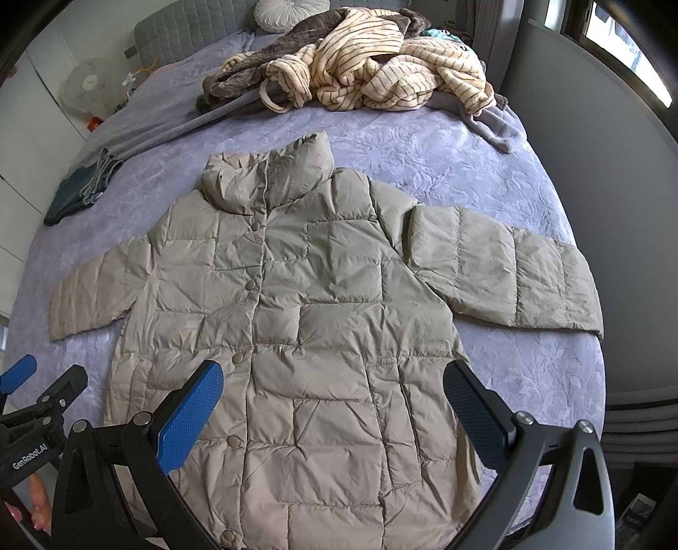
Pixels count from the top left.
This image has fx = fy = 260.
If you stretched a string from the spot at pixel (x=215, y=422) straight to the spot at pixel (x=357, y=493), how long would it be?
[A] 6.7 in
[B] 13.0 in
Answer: A
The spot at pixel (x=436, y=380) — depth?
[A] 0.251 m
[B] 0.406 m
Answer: A
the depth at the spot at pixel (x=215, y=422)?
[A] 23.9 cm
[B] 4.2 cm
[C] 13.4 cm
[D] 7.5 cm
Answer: A
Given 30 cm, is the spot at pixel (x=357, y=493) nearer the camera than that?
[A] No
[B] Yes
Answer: B
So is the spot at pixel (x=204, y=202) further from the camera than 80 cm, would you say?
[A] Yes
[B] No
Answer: B
